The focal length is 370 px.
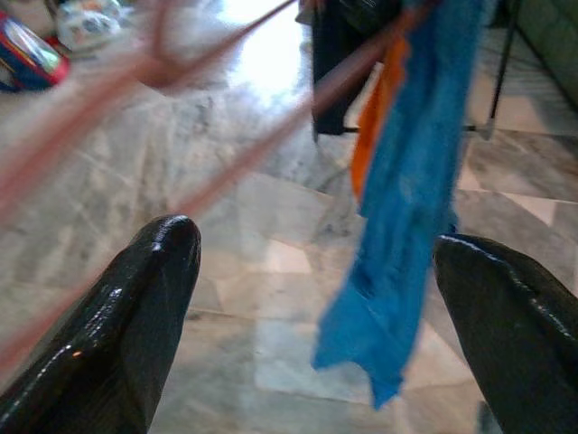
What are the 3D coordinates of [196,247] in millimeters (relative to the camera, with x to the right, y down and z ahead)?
(-26, 8, 99)

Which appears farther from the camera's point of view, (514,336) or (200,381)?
(200,381)

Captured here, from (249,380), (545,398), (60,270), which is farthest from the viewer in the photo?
(60,270)

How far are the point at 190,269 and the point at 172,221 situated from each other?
13mm

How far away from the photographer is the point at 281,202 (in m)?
1.074

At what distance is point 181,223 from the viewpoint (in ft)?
0.303

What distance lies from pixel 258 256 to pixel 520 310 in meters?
0.903

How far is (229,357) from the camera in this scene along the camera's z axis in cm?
80.9

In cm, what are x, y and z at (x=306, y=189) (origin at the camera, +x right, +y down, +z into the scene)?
(3.8, -8.4, 110.1)

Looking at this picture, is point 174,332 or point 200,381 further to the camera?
point 200,381

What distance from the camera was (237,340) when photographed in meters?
0.828

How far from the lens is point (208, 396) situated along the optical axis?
2.516 feet

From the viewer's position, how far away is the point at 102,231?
103.5 cm

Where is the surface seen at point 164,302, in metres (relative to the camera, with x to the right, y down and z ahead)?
(-0.027, 0.018, 0.075)

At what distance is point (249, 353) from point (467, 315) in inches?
31.00

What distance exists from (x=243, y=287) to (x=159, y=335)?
33.44 inches

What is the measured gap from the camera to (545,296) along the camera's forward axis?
66mm

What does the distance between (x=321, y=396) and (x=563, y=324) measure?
767mm

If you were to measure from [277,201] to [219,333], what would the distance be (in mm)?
412

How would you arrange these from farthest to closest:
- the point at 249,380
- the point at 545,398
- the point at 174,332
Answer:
the point at 249,380
the point at 174,332
the point at 545,398

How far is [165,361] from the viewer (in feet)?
0.259

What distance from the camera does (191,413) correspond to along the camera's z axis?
751 millimetres
